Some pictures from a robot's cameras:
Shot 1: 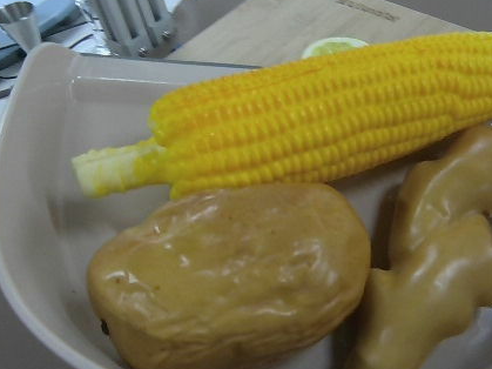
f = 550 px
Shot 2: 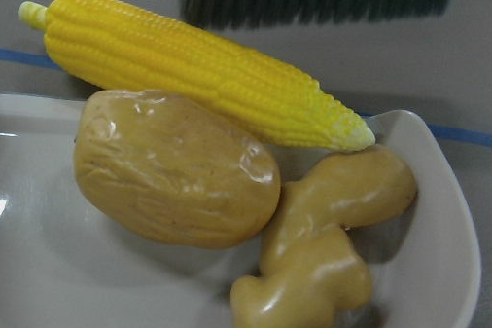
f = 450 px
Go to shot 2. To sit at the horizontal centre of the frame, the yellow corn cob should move right.
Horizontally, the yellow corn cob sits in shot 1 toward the right.
